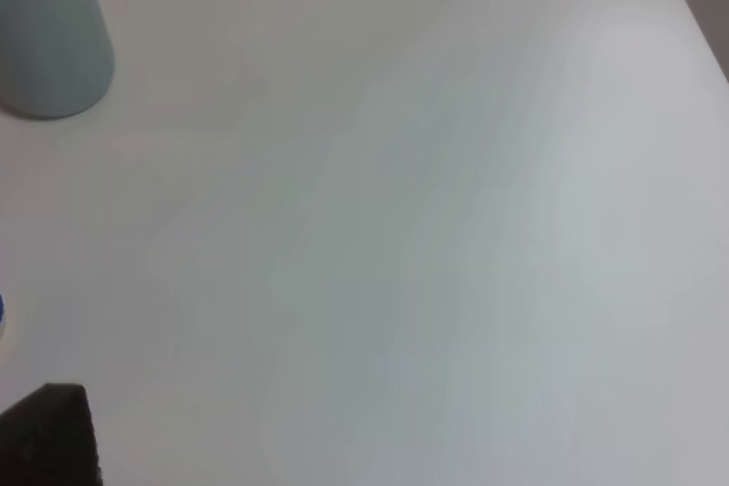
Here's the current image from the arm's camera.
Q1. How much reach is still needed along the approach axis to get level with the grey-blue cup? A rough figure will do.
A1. 0.33 m forward.

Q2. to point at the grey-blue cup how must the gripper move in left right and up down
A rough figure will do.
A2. Move 0.18 m to the left and 0.02 m up to align with the grey-blue cup.

